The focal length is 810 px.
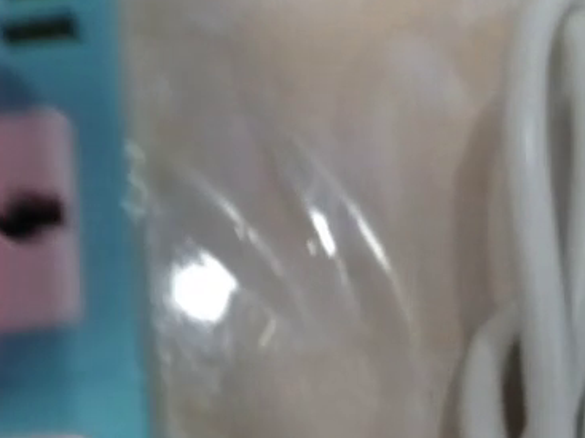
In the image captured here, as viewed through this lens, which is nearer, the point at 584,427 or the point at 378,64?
the point at 584,427

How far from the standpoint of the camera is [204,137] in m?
0.155

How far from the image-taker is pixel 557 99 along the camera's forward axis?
155mm

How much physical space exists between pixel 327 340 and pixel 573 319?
0.044 metres

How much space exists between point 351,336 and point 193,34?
68 mm

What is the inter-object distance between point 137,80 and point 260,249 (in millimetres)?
42

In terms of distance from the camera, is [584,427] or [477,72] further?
[477,72]

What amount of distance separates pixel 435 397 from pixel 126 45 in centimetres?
9.1

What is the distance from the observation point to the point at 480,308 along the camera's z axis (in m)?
0.150

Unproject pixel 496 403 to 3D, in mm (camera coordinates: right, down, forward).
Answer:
(32, 29, 126)

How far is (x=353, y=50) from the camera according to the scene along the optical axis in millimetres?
164

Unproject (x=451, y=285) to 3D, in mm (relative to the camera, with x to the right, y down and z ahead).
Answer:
(30, 12, 150)

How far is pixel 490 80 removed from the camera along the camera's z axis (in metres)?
0.165

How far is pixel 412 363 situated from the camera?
0.145 m

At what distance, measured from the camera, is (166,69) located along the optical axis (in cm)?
15.9

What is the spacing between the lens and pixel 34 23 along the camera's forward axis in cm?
11.7

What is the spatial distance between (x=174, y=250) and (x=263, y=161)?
0.024 m

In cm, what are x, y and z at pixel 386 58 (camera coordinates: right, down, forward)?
(1.9, -3.3, 16.4)

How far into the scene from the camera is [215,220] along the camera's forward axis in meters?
0.150
